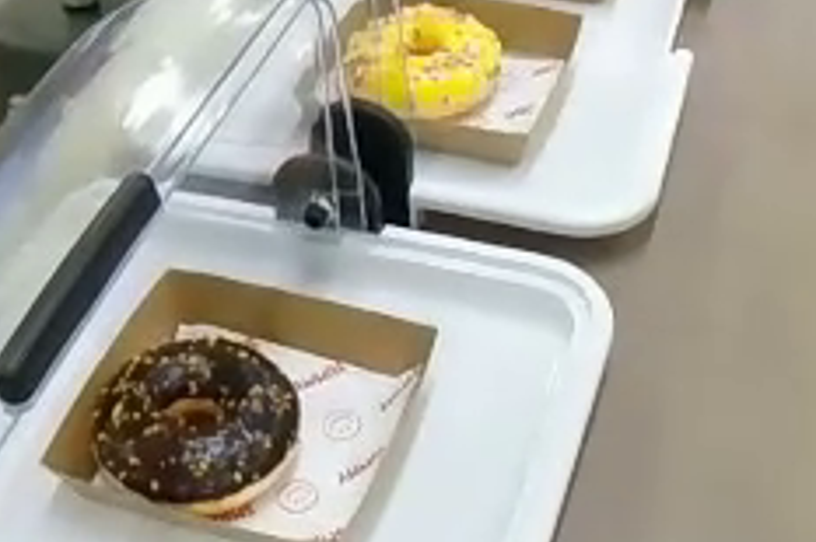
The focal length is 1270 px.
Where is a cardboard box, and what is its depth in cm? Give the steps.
Position in the image: (348, 424)
Endpoints: (100, 367), (397, 452)
Size in the image = √((397 − 100)² + (452 − 367)²) = 309 px
True size ≈ 14.0 cm
Distance = focal length × true size / size in the image = 1270 × 14.0 / 309 = 57.5 cm
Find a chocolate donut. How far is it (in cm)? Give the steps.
Position in the image: (194, 417)
Endpoints: (96, 424), (295, 424)
Size in the image = 295 − 96 = 199 px
True size ≈ 8.8 cm
Distance = focal length × true size / size in the image = 1270 × 8.8 / 199 = 56.2 cm
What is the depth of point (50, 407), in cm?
58.8
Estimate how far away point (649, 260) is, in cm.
65.4
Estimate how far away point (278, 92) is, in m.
0.57
